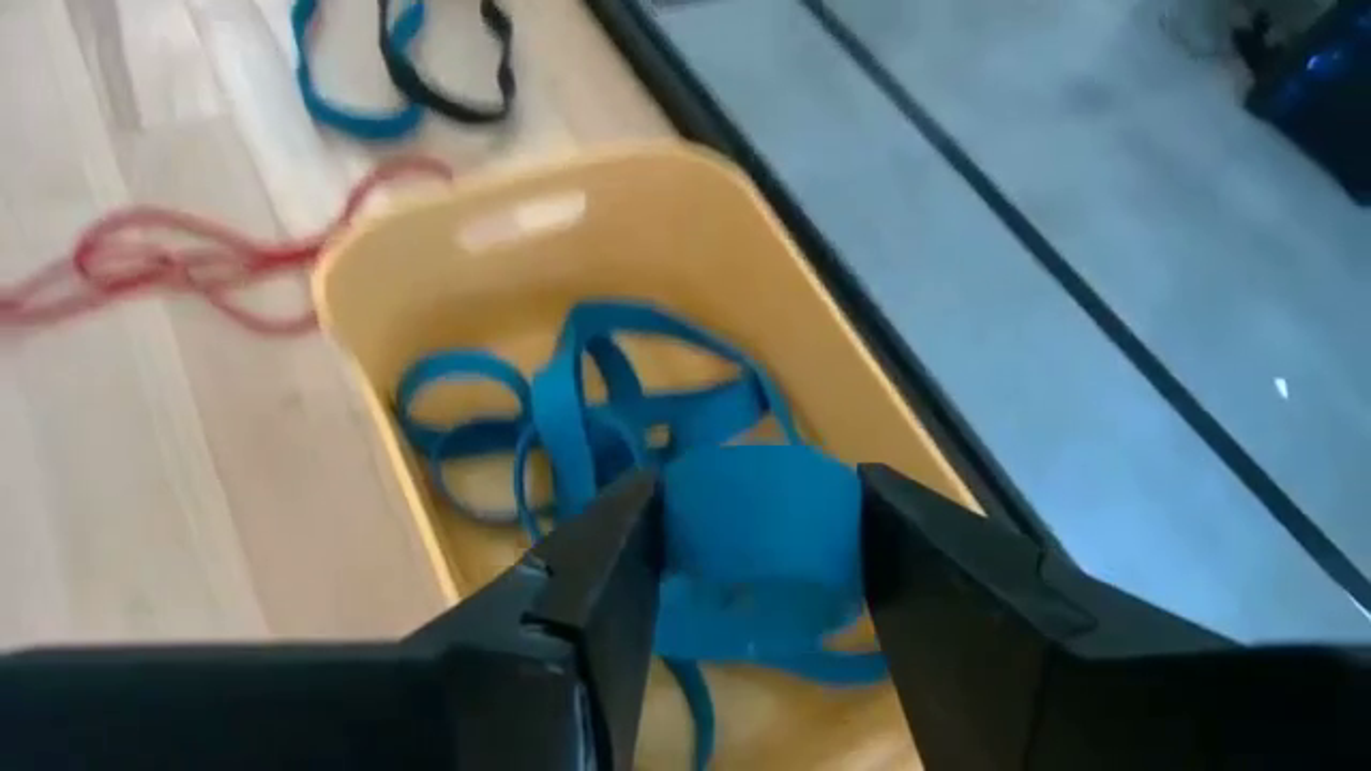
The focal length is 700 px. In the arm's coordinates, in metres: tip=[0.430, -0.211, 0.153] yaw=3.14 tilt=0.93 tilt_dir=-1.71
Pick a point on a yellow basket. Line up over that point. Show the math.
Yellow basket: pixel (639, 223)
Going straight down, the gripper lands at: (751, 498)
Offset right in the picture ≈ -0.012 m
Offset up in the picture ≈ 0.145 m
Picture right, in the arm's axes = (cos(yaw), sin(yaw)) = (cos(3.14), sin(3.14)) = (-1.000, 0.002)
Picture up, in the arm's axes = (-sin(yaw), cos(yaw)) = (-0.002, -1.000)
Move = offset right × picture right + offset up × picture up = -0.012 × (-1.000, 0.002) + 0.145 × (-0.002, -1.000) = (0.012, -0.145) m
New position = tip + move = (0.430, -0.211) + (0.012, -0.145) = (0.442, -0.356) m
Distance to move = √(0.012² + (-0.145)²) = 0.145 m
Already lined up (within 0.02 m)? 0.145 ≥ 0.02, so no
